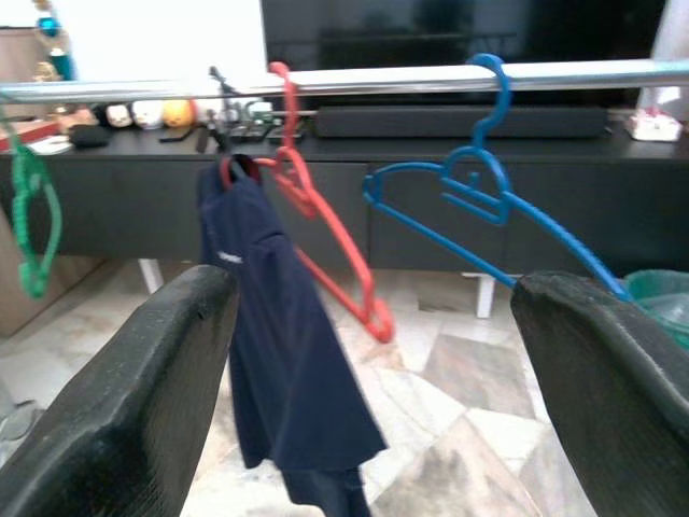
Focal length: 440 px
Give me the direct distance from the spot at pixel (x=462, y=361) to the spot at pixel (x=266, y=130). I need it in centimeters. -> 82.7
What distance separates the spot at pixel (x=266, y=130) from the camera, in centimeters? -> 121.6
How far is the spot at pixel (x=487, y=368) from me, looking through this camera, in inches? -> 45.6
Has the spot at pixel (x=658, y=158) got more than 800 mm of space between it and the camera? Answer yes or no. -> Yes
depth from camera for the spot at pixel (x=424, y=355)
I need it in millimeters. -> 1201
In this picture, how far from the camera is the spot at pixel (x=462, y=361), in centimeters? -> 118.3
